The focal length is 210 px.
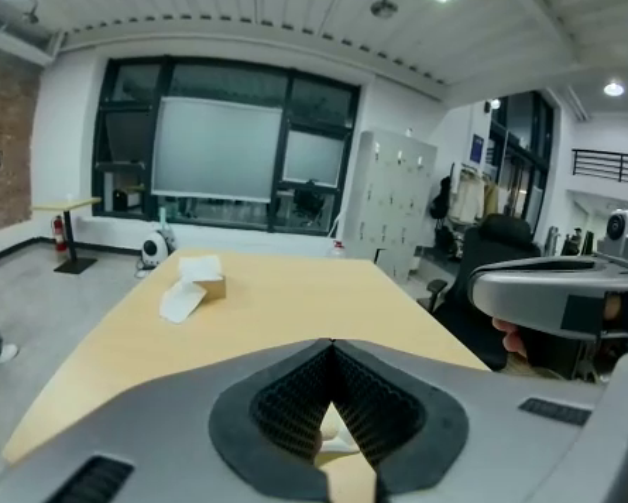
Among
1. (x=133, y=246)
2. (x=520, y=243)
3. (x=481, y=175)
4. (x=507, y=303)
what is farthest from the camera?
(x=481, y=175)

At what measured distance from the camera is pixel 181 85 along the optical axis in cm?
203.0

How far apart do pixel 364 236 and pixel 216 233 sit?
181.6 cm

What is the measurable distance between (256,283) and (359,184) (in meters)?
1.892

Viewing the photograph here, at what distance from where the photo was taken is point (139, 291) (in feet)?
1.820

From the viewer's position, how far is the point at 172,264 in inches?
29.89

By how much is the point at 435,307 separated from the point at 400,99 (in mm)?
2563

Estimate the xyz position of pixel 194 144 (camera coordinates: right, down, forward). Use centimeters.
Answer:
(-150.9, -129.6, 229.1)

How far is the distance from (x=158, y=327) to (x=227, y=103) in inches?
107.83

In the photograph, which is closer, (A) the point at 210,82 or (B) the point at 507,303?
(B) the point at 507,303

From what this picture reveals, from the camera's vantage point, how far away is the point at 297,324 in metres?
0.567

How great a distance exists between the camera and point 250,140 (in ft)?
7.889

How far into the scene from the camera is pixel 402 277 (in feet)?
8.590

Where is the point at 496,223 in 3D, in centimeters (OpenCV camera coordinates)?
(113.9, -15.8, 106.7)

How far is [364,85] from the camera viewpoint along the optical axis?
2247mm

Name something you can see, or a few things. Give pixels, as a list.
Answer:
- soap (336,434)

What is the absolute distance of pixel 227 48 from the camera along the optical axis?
5.762ft

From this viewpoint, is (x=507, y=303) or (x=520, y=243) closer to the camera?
(x=507, y=303)
